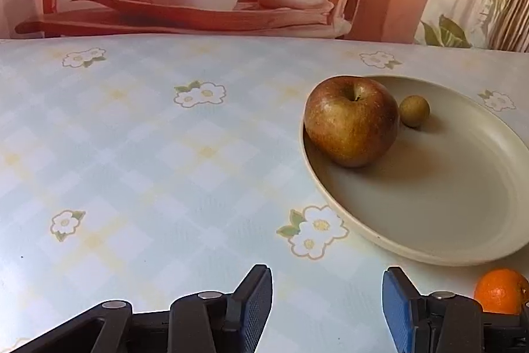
If the brown-red apple seen at column 352, row 121 were moved slightly leftward in the frame, would it get farther from the tangerine seen at column 504, row 290 in the image? Answer in JSON. Answer: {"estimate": "yes"}
Of the two sideways gaps around the small brownish round fruit seen at column 414, row 110, is the gap to the left border the smaller one? Answer in JSON. Answer: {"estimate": "no"}
Viewed from the camera, which direction does the tangerine seen at column 504, row 290 move if it trades places with the small brownish round fruit seen at column 414, row 110: left or right? Answer in JSON. Answer: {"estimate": "left"}
